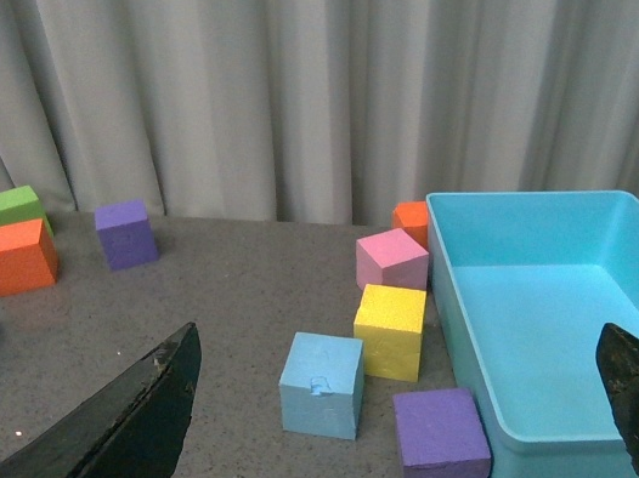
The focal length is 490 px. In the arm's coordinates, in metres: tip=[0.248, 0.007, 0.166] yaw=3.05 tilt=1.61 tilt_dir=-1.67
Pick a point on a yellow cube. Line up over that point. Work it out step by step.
Yellow cube: at (390, 313)
Where the gripper would land: below the picture
Offset right in the picture ≈ 0.022 m
Offset up in the picture ≈ 0.270 m
Picture right, in the arm's axes = (cos(yaw), sin(yaw)) = (cos(3.05), sin(3.05)) = (-0.996, 0.091)
Picture up, in the arm's axes = (-sin(yaw), cos(yaw)) = (-0.091, -0.996)
Move = offset right · picture right + offset up · picture up = 0.022 · (-0.996, 0.091) + 0.270 · (-0.091, -0.996) = (-0.046, -0.267) m
Goal = tip + move = (0.248, 0.007) + (-0.046, -0.267) = (0.202, -0.260) m
Distance to move = √((-0.046)² + (-0.267)²) = 0.271 m
Lined up before moving (within 0.02 m)? 0.271 ≥ 0.02, so no
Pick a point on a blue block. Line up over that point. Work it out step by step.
Blue block: at (322, 376)
Where the gripper would land: below the picture
Offset right in the picture ≈ -0.036 m
Offset up in the picture ≈ 0.206 m
Picture right, in the arm's axes = (cos(yaw), sin(yaw)) = (cos(3.05), sin(3.05)) = (-0.996, 0.091)
Picture up, in the arm's axes = (-sin(yaw), cos(yaw)) = (-0.091, -0.996)
Move = offset right · picture right + offset up · picture up = -0.036 · (-0.996, 0.091) + 0.206 · (-0.091, -0.996) = (0.017, -0.208) m
Goal = tip + move = (0.248, 0.007) + (0.017, -0.208) = (0.265, -0.201) m
Distance to move = √(0.017² + (-0.208)²) = 0.209 m
Lined up before moving (within 0.02 m)? 0.209 ≥ 0.02, so no
